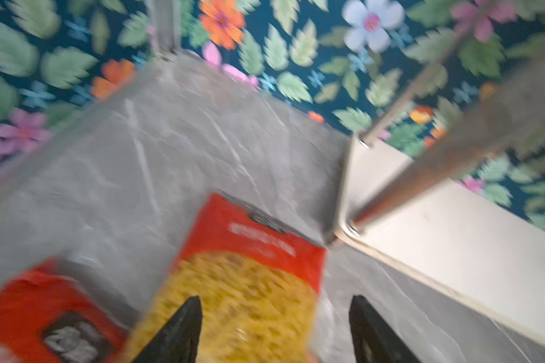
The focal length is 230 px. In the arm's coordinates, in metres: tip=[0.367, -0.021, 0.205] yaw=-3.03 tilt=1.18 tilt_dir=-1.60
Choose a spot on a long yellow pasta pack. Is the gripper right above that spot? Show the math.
Long yellow pasta pack: at (251, 269)
Going straight down, the gripper lands at: (216, 353)
Offset right in the picture ≈ 0.016 m
Offset up in the picture ≈ 0.059 m
Picture right, in the arm's axes = (cos(yaw), sin(yaw)) = (cos(-3.03), sin(-3.03)) = (-0.994, -0.111)
Picture up, in the arm's axes = (-sin(yaw), cos(yaw)) = (0.111, -0.994)
Move = offset right · picture right + offset up · picture up = 0.016 · (-0.994, -0.111) + 0.059 · (0.111, -0.994) = (-0.009, -0.060) m
Goal = tip + move = (0.367, -0.021) + (-0.009, -0.060) = (0.358, -0.081) m
Distance to move = √((-0.009)² + (-0.060)²) = 0.061 m
Lined up (within 0.02 m)? 0.061 ≥ 0.02, so no
